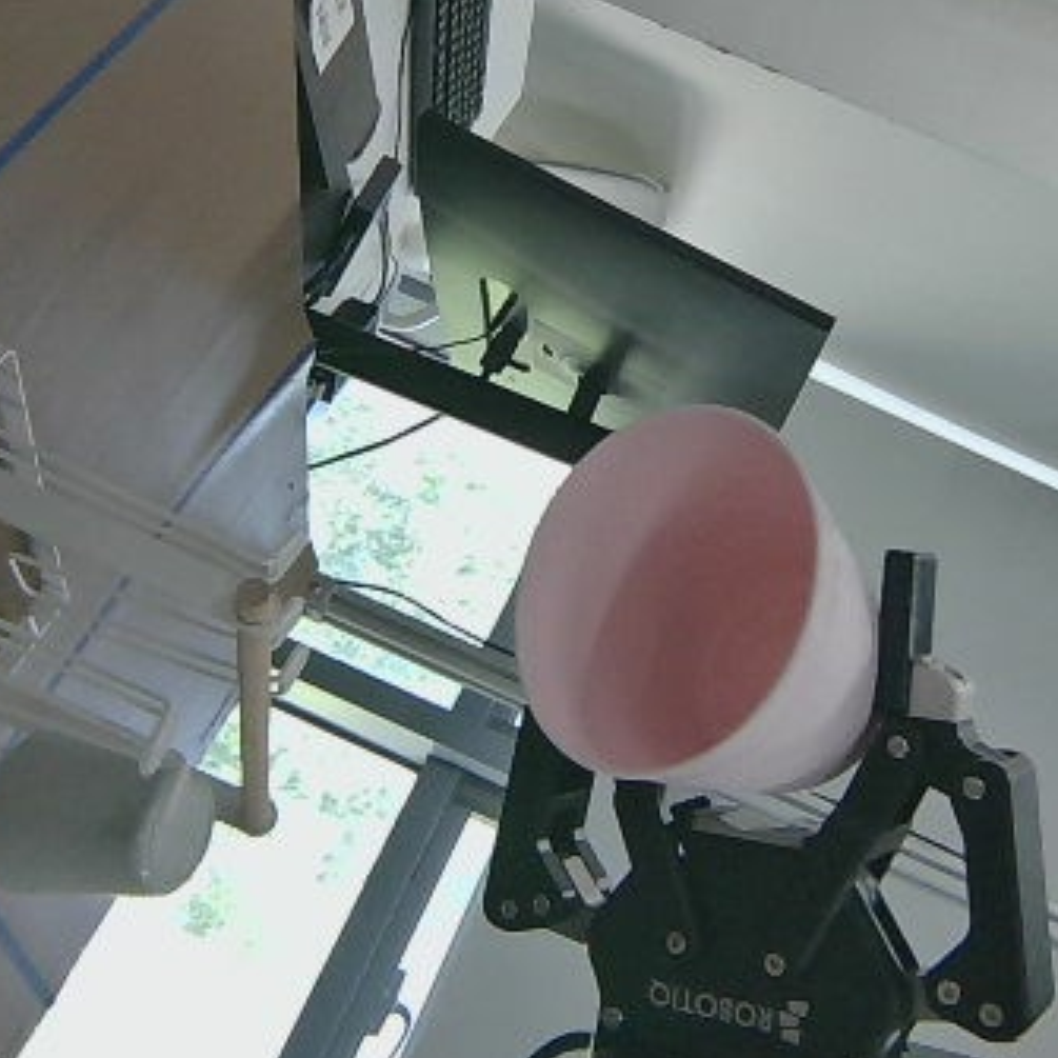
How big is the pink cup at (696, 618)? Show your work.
Real size ≈ 9.6 cm
Opposite edges: (696, 408), (696, 784)
Size in pixels = 784 - 408 = 376 px
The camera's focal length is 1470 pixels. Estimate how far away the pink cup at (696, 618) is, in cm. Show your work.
Distance = focal length * real size / size in pixels = 1470 * 9.6 / 376 = 37.5 cm
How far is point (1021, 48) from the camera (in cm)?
245.9
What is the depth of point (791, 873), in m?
0.384
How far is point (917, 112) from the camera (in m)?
2.367
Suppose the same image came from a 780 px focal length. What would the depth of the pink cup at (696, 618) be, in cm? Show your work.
Distance = focal length * real size / size in pixels = 780 * 9.6 / 376 = 19.9 cm
